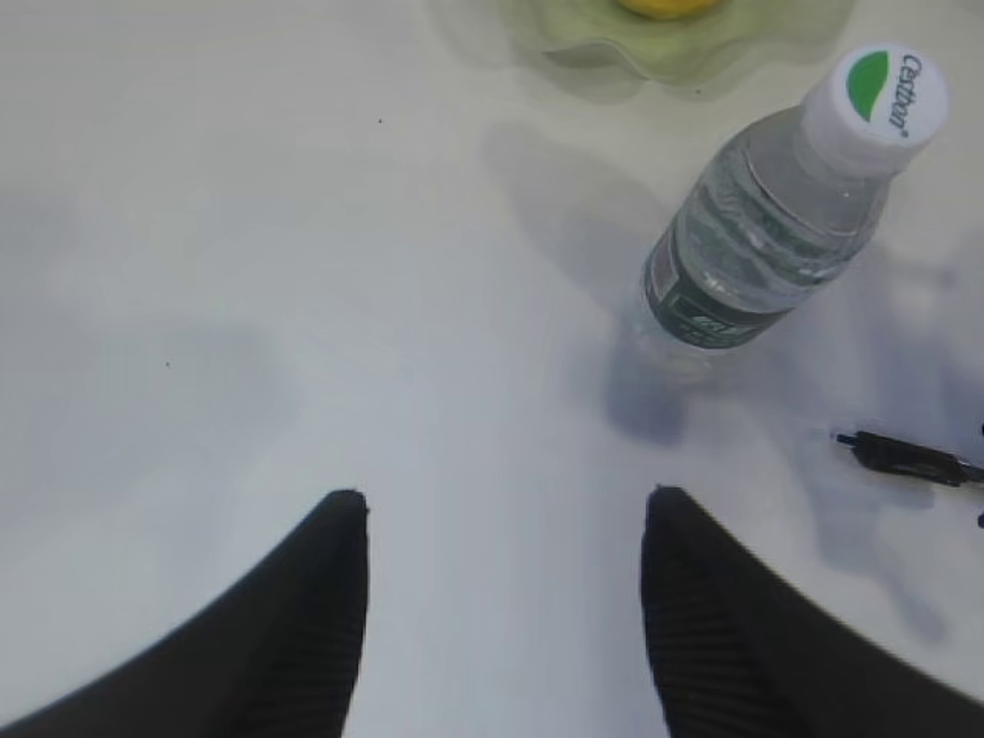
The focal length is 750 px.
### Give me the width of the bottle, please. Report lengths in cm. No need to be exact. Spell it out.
Six centimetres

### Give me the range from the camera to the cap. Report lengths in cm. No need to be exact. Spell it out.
Nineteen centimetres

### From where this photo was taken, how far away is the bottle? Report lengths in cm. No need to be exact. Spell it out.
Twenty-three centimetres

